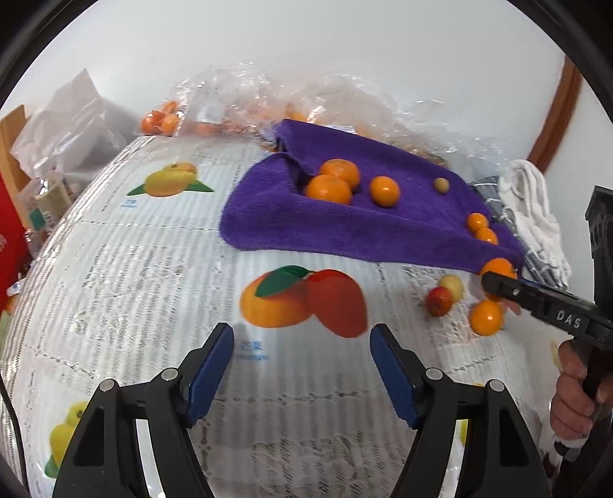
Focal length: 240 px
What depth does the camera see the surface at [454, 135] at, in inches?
12.8 in
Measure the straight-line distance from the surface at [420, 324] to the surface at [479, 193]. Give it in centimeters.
37.6 cm
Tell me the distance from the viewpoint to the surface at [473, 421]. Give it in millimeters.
55 mm
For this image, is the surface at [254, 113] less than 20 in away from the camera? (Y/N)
Y
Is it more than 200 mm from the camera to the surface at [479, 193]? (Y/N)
Y
